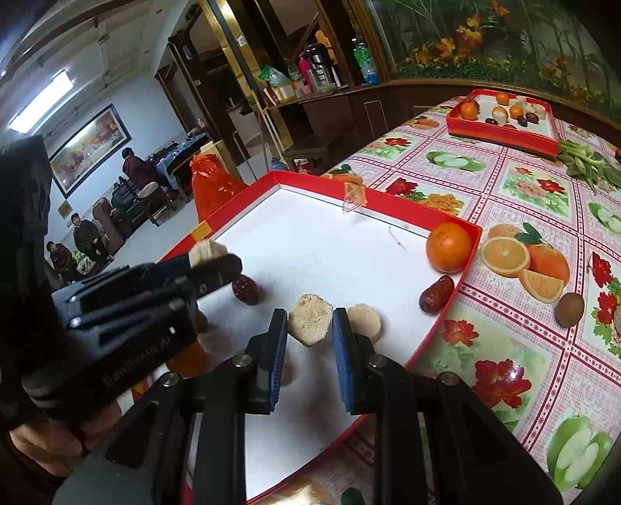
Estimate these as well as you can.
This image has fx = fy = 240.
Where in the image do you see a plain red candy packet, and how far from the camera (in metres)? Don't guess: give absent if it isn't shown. absent
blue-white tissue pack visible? no
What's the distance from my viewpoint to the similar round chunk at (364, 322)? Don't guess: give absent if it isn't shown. ~0.13 meters
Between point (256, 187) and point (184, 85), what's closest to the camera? point (256, 187)
